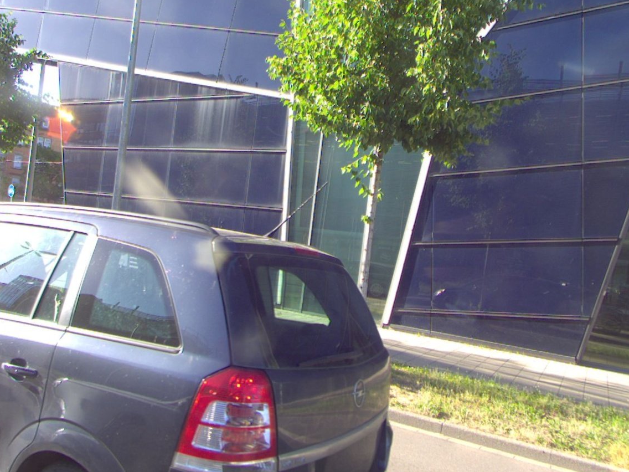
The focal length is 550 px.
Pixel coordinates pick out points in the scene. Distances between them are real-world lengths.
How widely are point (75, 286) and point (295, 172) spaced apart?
35.3 feet

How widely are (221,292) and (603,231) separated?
9766 millimetres

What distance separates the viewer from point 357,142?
698 cm

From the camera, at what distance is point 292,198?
13141 millimetres

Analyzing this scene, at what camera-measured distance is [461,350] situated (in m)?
10.2

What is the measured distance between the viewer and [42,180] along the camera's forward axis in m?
71.0

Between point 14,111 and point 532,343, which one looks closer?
point 532,343

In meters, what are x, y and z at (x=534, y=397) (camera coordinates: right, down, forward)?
(2.81, 2.00, 7.18)

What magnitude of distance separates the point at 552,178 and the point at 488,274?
2063 millimetres

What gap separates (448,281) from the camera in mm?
11257

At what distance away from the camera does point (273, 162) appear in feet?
43.8

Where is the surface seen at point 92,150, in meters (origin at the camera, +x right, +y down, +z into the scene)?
(-6.82, -2.52, 16.37)

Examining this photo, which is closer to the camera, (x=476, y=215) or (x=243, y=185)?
(x=476, y=215)

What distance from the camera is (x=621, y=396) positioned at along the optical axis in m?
7.98

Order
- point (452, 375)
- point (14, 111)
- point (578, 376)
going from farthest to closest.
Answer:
point (14, 111) > point (578, 376) > point (452, 375)

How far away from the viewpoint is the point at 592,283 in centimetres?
1010

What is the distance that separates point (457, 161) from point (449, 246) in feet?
14.6

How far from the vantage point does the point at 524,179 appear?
10.8 meters

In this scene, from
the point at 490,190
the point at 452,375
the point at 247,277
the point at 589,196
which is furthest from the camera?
the point at 490,190

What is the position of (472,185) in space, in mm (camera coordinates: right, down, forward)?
(3113, -957, 11186)

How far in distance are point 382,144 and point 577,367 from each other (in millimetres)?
5847

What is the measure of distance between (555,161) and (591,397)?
453 cm

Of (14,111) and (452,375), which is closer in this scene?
(452,375)
